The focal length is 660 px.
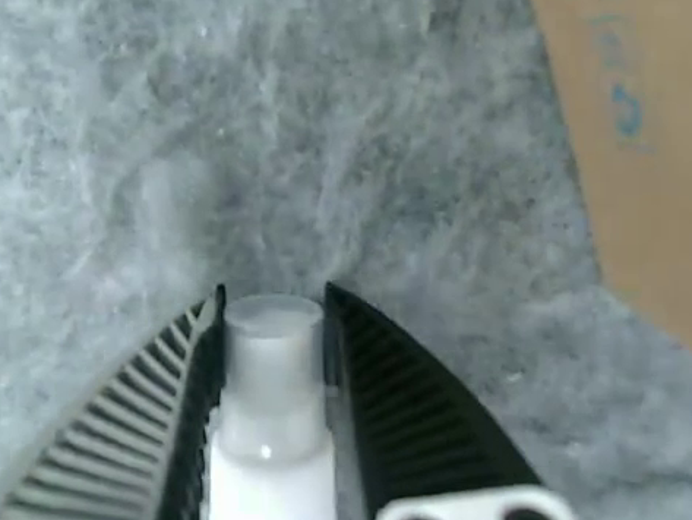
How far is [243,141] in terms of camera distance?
0.391 ft

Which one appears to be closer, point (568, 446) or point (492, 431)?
point (492, 431)

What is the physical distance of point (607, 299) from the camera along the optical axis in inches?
5.19

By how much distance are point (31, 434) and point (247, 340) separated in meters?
0.052

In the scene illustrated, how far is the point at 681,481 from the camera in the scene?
0.466ft

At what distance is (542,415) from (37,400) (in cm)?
10.1

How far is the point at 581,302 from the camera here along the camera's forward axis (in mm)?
132

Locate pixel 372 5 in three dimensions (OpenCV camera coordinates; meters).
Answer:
(0.005, -0.045, 0.116)

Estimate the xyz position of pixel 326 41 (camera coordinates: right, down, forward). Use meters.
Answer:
(-0.003, -0.039, 0.116)

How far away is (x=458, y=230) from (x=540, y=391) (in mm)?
38

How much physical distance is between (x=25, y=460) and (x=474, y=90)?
94 millimetres

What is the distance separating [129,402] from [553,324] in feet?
0.266

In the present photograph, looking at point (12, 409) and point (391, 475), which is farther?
point (12, 409)

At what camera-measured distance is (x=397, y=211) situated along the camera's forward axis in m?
0.125

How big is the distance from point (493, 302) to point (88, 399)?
76 mm

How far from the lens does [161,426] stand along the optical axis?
96 millimetres

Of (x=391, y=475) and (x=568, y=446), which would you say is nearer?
(x=391, y=475)

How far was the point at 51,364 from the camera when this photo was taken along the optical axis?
0.420 ft

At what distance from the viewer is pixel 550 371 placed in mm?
135

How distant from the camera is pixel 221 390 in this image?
12.4 centimetres

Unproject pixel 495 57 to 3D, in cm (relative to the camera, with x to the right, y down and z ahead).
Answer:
(2.7, -3.7, 12.0)
